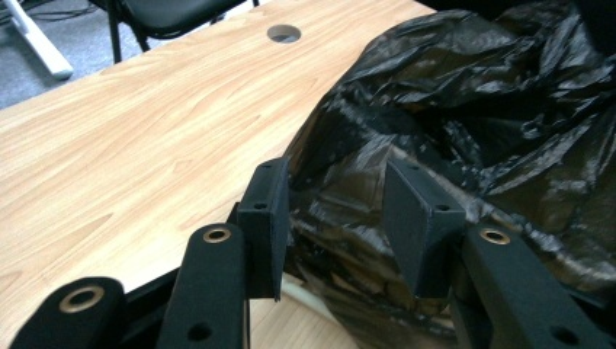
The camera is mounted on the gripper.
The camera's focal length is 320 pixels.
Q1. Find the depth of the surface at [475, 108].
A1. approx. 20.8 cm

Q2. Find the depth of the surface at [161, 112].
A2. approx. 35.1 cm

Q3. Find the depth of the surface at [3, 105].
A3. approx. 114.4 cm

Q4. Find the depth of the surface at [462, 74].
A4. approx. 19.3 cm

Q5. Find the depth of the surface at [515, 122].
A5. approx. 21.1 cm

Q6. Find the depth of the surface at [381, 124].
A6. approx. 16.3 cm

